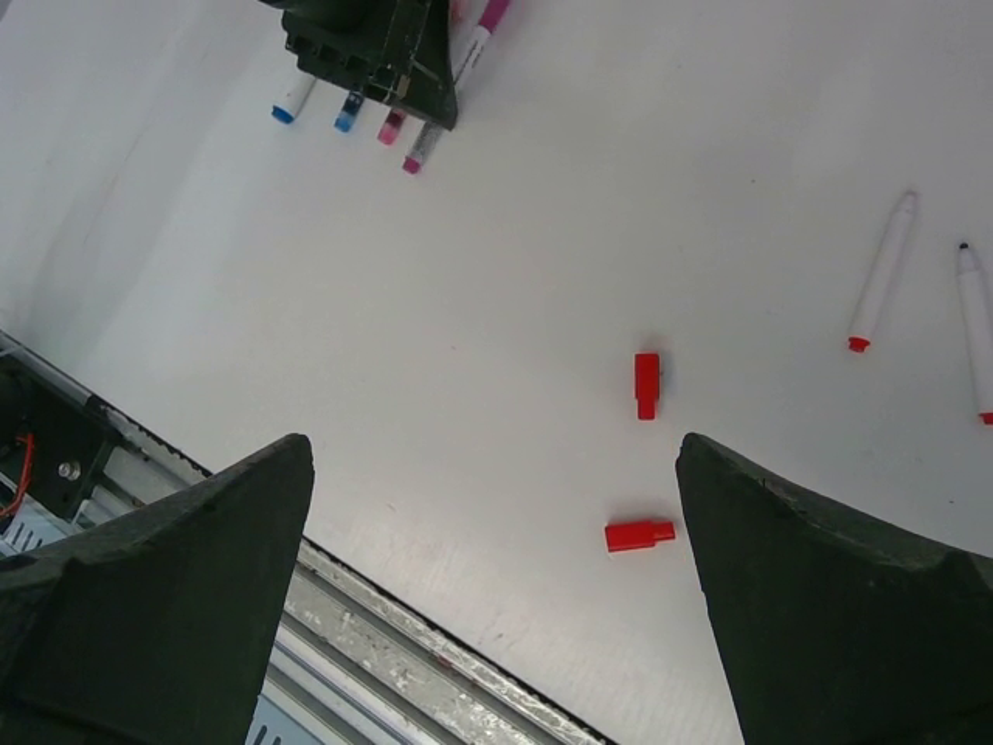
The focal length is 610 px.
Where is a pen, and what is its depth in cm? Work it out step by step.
Position in the image: (877, 287)
Edge pixels: (853, 351), (913, 193)
Span in the image = √((913 - 853)² + (351 - 193)²) = 169 px
Actual span ≈ 8.5 cm
Depth = focal length · actual span / span in the image = 610 · 8.5 / 169 = 30.7 cm
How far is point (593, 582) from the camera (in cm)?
31.2
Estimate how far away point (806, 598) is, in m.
0.087
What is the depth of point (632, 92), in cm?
35.1
